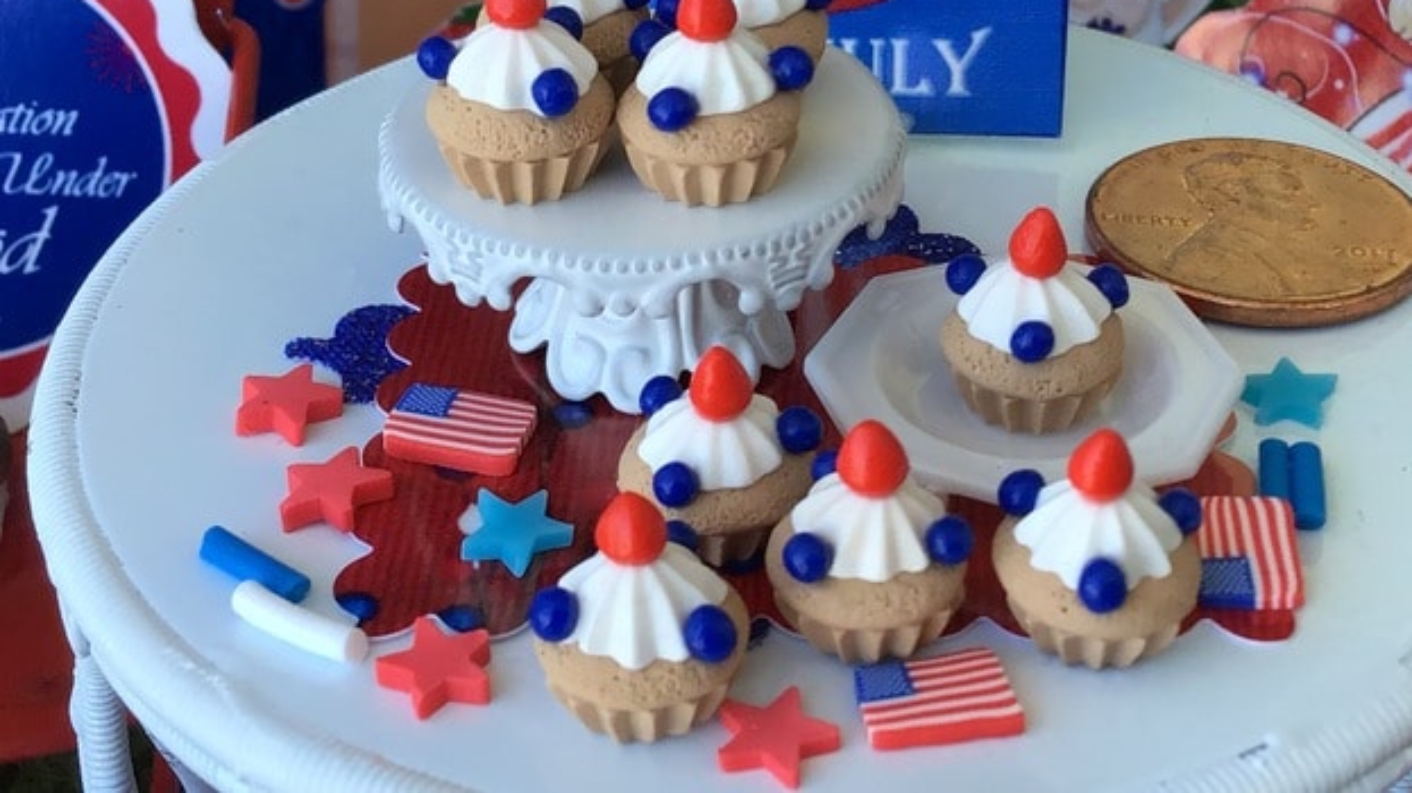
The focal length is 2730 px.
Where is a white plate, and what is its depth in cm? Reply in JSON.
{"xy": [982, 454], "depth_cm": 14.4}
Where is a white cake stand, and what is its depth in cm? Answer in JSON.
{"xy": [651, 245], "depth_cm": 14.2}
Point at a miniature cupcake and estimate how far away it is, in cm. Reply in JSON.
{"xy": [640, 631], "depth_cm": 12.7}
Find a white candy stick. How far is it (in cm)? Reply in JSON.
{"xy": [298, 624], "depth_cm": 13.5}
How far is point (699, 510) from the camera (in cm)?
13.6
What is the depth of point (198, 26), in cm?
19.2
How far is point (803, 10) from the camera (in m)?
0.155
